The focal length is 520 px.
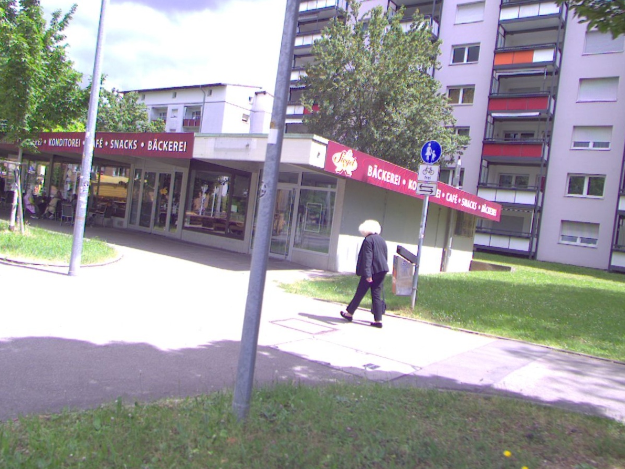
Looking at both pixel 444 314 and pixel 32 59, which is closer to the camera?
pixel 444 314

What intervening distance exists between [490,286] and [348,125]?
16646 millimetres

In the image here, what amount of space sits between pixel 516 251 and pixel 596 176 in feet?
20.5

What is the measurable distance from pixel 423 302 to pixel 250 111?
62875mm

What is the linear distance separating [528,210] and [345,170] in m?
21.1

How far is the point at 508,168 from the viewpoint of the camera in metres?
34.6

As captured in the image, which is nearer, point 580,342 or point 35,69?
point 580,342

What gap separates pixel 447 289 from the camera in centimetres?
1353

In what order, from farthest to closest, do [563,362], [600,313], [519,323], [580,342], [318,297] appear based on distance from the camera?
[600,313] → [318,297] → [519,323] → [580,342] → [563,362]

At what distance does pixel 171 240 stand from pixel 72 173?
20938 mm

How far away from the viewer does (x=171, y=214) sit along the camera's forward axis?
20227 millimetres

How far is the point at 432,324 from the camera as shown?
866cm

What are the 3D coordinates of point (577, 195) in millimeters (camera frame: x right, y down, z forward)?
(15907, -2262, 31062)

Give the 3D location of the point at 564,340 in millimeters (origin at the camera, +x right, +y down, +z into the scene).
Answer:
(3929, 1586, 8105)

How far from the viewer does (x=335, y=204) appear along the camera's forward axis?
50.7 ft

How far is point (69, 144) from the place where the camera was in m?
19.8

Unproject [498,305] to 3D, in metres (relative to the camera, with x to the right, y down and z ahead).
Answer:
(4.14, 1.53, 11.58)

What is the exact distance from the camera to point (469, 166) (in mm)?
34943

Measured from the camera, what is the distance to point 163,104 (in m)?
74.3

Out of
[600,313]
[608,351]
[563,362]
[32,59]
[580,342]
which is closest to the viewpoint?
[563,362]

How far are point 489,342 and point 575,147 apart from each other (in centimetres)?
2783

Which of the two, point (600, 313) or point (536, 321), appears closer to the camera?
point (536, 321)

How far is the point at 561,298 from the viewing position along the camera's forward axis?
1412cm
